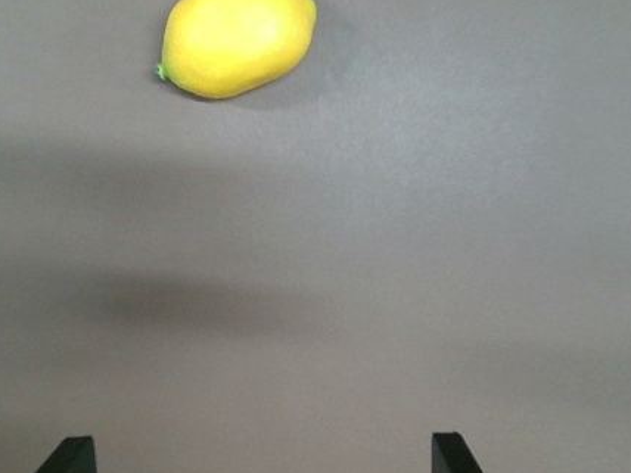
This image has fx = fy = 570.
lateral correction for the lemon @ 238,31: left
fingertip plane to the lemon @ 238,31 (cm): 12.3
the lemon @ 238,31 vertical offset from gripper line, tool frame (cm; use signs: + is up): +14.2
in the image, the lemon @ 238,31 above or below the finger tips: above
